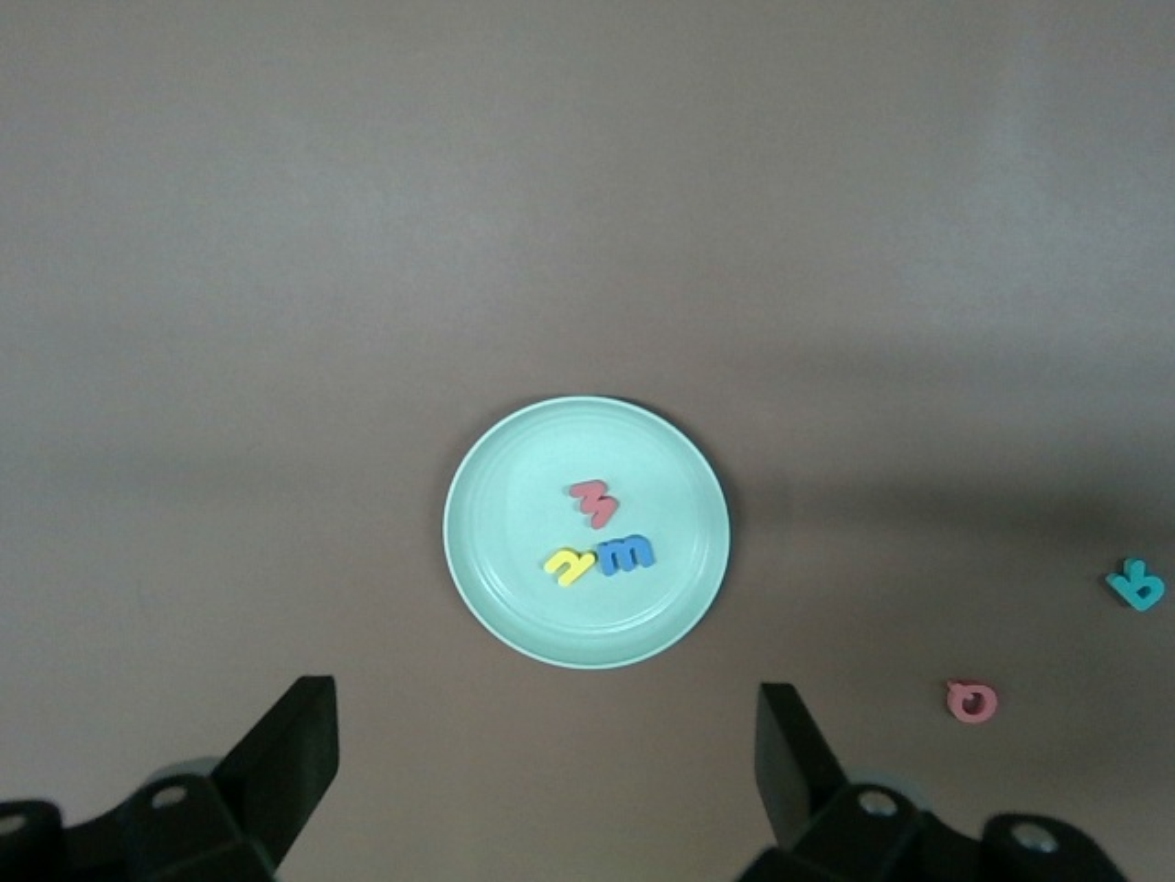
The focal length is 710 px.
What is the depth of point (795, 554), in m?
0.517
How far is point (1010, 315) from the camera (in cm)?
47.2
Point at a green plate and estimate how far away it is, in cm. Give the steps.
Position in the image: (494, 609)
Endpoints: (486, 432), (687, 633)
Apparent size = √((687 - 486)² + (633 - 432)²) = 284 px
Physical size ≈ 20.2 cm
Distance from the camera = focal length × physical size / apparent size = 710 × 20.2 / 284 = 50.5 cm
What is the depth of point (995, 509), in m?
0.501
